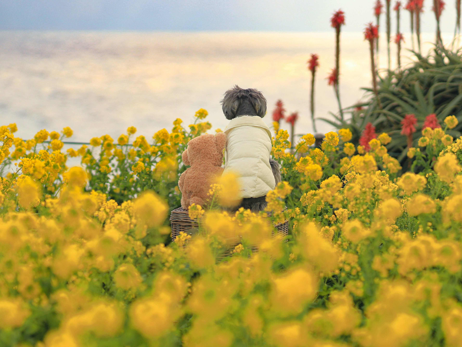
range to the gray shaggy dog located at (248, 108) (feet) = 5
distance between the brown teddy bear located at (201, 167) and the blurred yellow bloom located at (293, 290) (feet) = 3
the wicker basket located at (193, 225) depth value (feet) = 5
